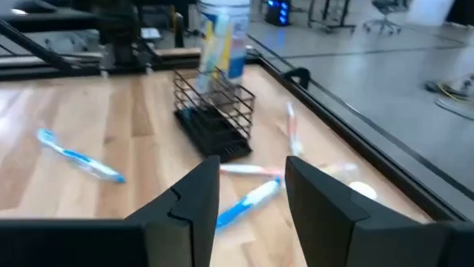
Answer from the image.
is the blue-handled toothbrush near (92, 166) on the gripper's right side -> no
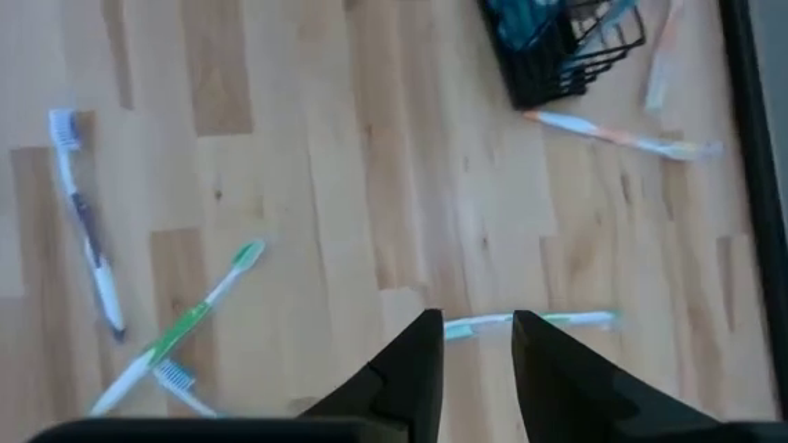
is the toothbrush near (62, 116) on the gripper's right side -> no
